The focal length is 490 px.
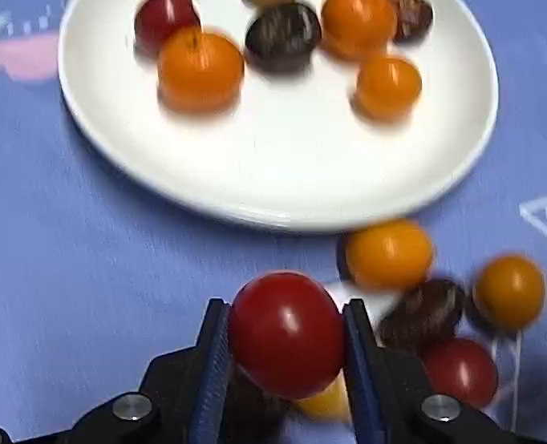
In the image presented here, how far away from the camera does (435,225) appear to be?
25.2 cm

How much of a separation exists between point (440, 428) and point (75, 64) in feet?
0.787

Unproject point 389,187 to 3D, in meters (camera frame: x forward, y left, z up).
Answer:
(0.245, -0.059, 0.017)

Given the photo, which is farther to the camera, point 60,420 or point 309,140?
point 309,140

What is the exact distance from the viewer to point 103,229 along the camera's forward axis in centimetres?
23.3

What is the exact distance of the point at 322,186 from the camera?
0.247m

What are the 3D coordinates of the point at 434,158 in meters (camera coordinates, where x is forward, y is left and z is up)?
(0.252, -0.086, 0.034)

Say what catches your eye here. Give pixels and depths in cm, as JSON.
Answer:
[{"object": "plate", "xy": [290, 179], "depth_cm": 24.7}, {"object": "red tomato", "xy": [286, 344], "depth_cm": 11.0}]

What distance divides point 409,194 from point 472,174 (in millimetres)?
71

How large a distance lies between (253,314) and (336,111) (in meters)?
0.182

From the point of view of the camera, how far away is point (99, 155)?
0.249 meters

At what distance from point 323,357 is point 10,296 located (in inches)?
6.72

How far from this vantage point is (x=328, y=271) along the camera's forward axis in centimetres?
23.6

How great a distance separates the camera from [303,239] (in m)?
0.242

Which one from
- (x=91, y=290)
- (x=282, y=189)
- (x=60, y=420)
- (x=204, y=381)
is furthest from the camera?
(x=282, y=189)

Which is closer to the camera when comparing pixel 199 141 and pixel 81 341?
pixel 81 341

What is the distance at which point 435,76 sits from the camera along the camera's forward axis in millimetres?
289

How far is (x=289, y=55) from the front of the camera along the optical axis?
258mm
